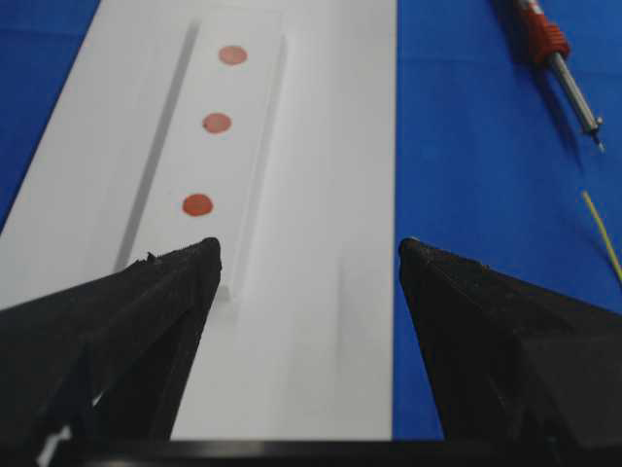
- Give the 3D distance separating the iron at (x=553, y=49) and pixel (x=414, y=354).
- Around 25 cm
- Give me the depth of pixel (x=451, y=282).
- Around 12 cm
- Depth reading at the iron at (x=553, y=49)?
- Around 44 cm
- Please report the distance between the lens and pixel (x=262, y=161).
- Around 41 cm
